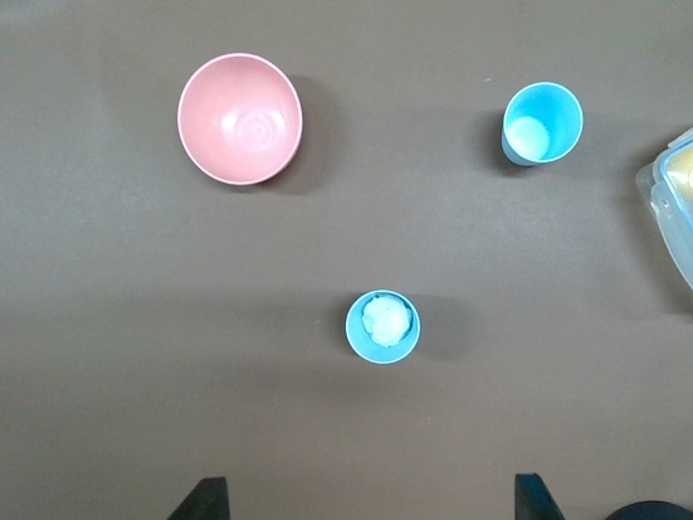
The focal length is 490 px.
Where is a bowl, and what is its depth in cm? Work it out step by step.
Location: (239, 118)
Edges: (240, 53), (240, 184)
Size in the image = 184 - 53 = 131 px
True size ≈ 13.6 cm
Depth = focal length × true size / size in the image = 490 × 13.6 / 131 = 50.9 cm
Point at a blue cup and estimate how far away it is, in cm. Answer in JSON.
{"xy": [543, 118], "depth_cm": 53.4}
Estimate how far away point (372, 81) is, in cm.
55.0
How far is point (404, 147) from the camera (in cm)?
55.7
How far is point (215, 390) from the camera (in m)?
0.599
